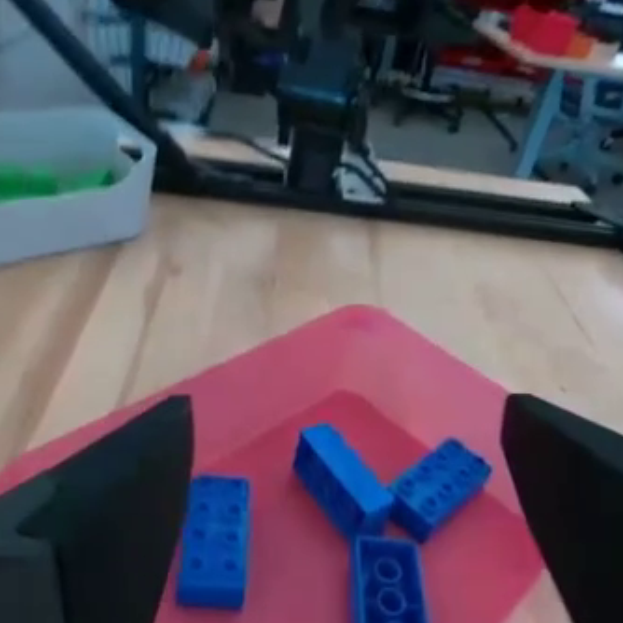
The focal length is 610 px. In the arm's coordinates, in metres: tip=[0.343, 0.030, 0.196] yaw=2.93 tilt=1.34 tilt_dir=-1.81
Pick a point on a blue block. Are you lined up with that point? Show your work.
Blue block: at (215, 545)
Spot straight below the gripper: below the picture
Error right in the picture ≈ -0.029 m
Error up in the picture ≈ 0.097 m
Picture right, in the arm's axes = (cos(yaw), sin(yaw)) = (cos(2.93), sin(2.93)) = (-0.978, 0.210)
Picture up, in the arm's axes = (-sin(yaw), cos(yaw)) = (-0.210, -0.978)
Move = error right · picture right + error up · picture up = -0.029 · (-0.978, 0.210) + 0.097 · (-0.210, -0.978) = (0.008, -0.101) m
Goal = tip + move = (0.343, 0.030) + (0.008, -0.101) = (0.351, -0.071) m
Distance to move = √(0.008² + (-0.101)²) = 0.101 m
Lined up (within 0.02 m)? 0.101 ≥ 0.02, so no
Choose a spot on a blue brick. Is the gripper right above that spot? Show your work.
Blue brick: at (446, 478)
Spot straight below the gripper: below the picture
Error right in the picture ≈ 0.098 m
Error up in the picture ≈ 0.154 m
Picture right, in the arm's axes = (cos(yaw), sin(yaw)) = (cos(2.93), sin(2.93)) = (-0.978, 0.210)
Picture up, in the arm's axes = (-sin(yaw), cos(yaw)) = (-0.210, -0.978)
Move = error right · picture right + error up · picture up = 0.098 · (-0.978, 0.210) + 0.154 · (-0.210, -0.978) = (-0.128, -0.130) m
Goal = tip + move = (0.343, 0.030) + (-0.128, -0.130) = (0.215, -0.100) m
Distance to move = √((-0.128)² + (-0.130)²) = 0.182 m
Lined up (within 0.02 m)? 0.182 ≥ 0.02, so no
